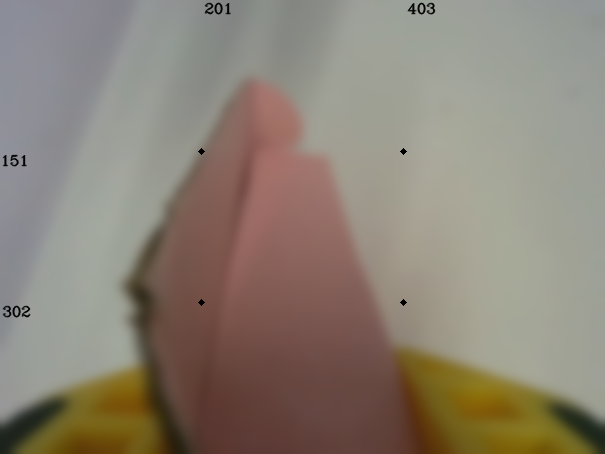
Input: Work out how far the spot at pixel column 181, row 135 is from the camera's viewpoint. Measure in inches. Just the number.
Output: 14.3
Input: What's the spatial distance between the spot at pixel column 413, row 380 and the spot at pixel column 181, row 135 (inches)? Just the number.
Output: 13.6
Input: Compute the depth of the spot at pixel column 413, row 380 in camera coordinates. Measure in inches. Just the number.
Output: 2.8
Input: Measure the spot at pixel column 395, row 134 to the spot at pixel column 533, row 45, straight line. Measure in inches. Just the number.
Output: 3.4
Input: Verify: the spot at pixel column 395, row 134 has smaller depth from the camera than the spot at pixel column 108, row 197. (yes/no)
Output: Yes.
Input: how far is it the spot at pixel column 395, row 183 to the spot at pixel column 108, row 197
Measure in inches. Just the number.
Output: 12.8
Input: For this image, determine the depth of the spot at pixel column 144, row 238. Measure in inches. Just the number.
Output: 13.8
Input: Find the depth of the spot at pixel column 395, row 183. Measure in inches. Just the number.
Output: 9.0
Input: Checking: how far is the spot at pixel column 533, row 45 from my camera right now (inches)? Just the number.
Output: 8.1
